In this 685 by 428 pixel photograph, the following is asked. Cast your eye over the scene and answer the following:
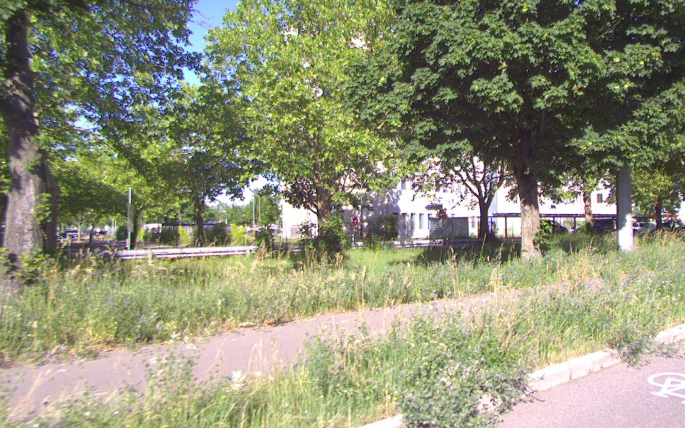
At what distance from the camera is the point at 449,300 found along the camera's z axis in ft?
32.1

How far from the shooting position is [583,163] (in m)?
13.8

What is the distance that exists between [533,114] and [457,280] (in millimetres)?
6556

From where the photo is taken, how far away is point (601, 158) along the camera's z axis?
12.2 meters

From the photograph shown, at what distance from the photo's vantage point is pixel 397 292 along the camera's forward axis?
384 inches

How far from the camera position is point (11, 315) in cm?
678

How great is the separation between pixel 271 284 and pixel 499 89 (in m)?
6.03

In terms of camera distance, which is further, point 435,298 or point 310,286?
point 435,298

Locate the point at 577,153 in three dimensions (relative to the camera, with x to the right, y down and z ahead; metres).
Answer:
(5.49, -1.36, 13.04)

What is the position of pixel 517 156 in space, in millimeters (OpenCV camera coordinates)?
(4479, -1413, 14342)

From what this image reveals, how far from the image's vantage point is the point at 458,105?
13.3 metres

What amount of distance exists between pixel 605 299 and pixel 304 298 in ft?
13.8

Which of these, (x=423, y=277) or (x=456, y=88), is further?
(x=456, y=88)

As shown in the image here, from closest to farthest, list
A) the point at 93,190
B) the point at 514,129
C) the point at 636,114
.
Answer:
1. the point at 636,114
2. the point at 514,129
3. the point at 93,190

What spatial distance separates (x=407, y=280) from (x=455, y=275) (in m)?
1.98

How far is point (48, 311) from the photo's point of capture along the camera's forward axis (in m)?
6.93

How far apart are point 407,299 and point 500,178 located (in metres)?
25.3

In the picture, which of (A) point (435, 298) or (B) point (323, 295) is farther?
(A) point (435, 298)

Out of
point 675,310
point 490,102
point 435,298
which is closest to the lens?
point 675,310

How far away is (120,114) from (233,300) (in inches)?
642

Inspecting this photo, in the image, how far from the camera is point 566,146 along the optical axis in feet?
43.1

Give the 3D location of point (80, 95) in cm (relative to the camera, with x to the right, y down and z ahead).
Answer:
(-945, -414, 2072)

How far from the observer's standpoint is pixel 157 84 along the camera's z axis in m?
21.9
